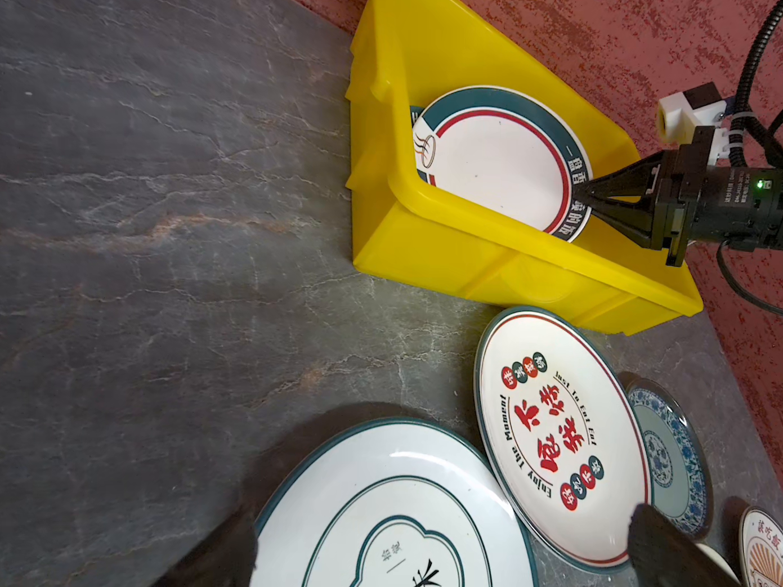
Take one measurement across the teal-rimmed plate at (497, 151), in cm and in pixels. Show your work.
Physical size ≈ 16.7 cm
Edges: (420, 115), (580, 182)
Size in pixels = √((580 − 420)² + (182 − 115)²) = 173 px
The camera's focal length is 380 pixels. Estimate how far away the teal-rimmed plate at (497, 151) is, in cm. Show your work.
Distance = focal length × physical size ÷ size in pixels = 380 × 16.7 ÷ 173 = 36.7 cm
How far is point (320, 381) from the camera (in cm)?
23.2
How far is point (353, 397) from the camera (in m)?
0.24
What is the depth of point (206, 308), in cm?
21.2
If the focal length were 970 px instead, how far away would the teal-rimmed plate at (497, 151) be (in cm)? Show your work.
Distance = focal length × physical size ÷ size in pixels = 970 × 16.7 ÷ 173 = 93.6 cm
